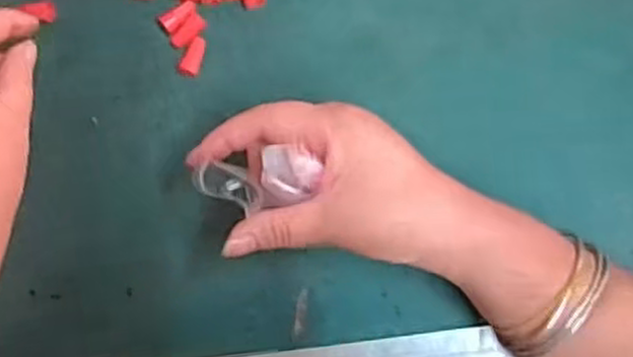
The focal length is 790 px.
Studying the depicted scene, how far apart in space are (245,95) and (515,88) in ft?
0.499

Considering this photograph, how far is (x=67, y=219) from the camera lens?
1.513 ft

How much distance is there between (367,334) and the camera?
442 mm

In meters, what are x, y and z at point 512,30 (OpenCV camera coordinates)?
(0.109, -0.083, 0.454)

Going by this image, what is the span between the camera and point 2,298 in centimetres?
45.9

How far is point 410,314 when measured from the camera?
17.21 inches

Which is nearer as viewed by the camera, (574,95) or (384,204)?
(384,204)

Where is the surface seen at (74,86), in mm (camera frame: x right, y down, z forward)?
(-145, -55, 468)

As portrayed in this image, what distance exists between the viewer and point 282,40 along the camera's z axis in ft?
1.510

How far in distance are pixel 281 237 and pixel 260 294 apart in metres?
0.089

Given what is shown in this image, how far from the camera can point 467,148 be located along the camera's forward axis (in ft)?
1.492

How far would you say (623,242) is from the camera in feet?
1.434

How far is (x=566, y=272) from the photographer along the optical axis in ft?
1.248

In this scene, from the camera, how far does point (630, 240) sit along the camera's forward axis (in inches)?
17.17

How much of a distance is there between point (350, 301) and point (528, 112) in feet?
0.474

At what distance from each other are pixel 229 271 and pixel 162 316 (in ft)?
0.153

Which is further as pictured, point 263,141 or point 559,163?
point 559,163

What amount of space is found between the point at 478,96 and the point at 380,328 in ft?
0.461

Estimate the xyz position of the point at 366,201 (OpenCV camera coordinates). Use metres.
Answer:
(0.023, 0.011, 0.370)

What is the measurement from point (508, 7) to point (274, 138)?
169 millimetres

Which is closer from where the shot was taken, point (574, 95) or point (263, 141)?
point (263, 141)
